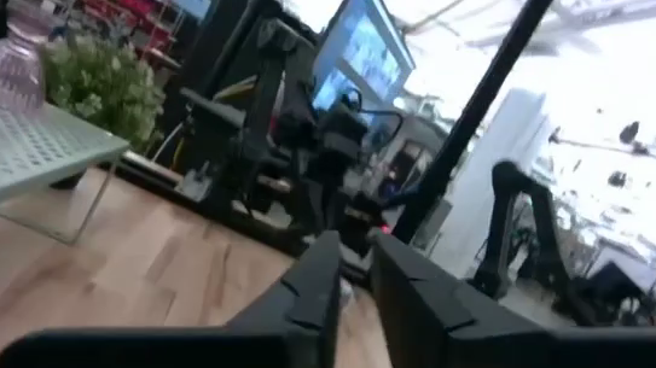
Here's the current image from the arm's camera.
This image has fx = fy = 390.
**Which object lies further away from the lens, the spot at <216, 304> or the spot at <99, 155>?
a) the spot at <99, 155>
b) the spot at <216, 304>**
b) the spot at <216, 304>

**the depth at the spot at <569, 38>?
a) 301.3 inches
b) 146.0 inches
c) 70.8 inches**
b) 146.0 inches

**what depth is the spot at <54, 95> at
a) 31.3 inches
b) 19.4 inches**
b) 19.4 inches

